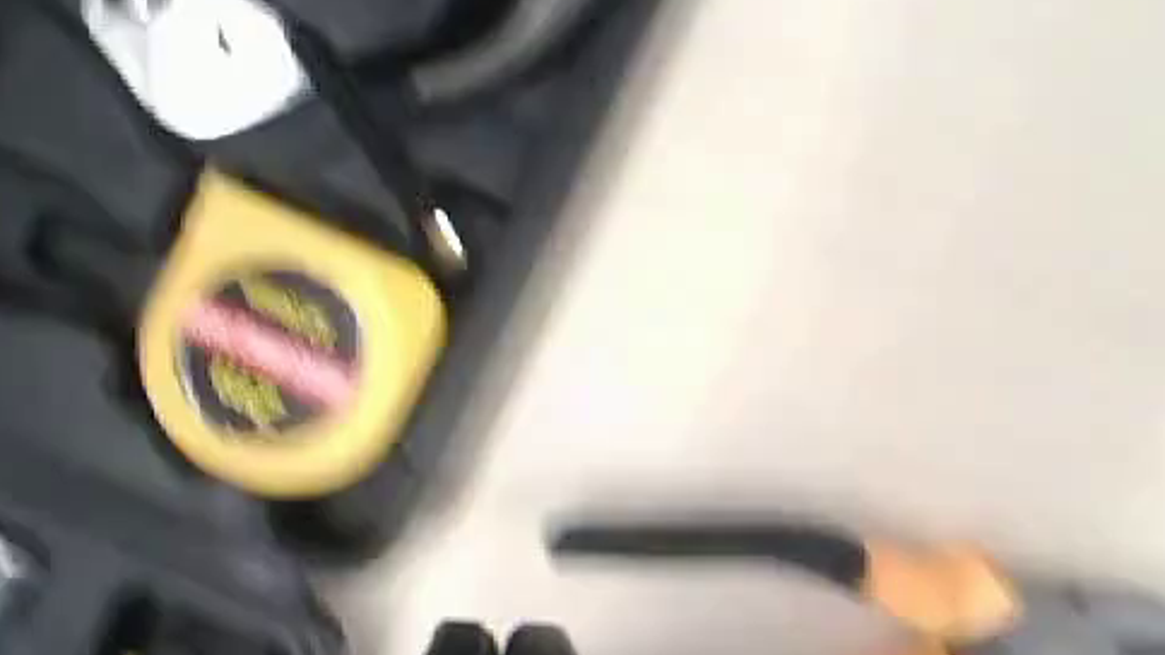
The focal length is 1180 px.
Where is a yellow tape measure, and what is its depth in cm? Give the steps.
Location: (290, 340)
Edges: (149, 294), (410, 413)
Apparent span = √((410 − 149)² + (413 − 294)²) = 287 px
Actual span ≈ 6.1 cm
Depth = focal length × actual span / apparent span = 1180 × 6.1 / 287 = 25.1 cm
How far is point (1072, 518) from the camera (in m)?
0.25
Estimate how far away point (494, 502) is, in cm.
26.7
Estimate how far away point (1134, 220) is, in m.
0.25
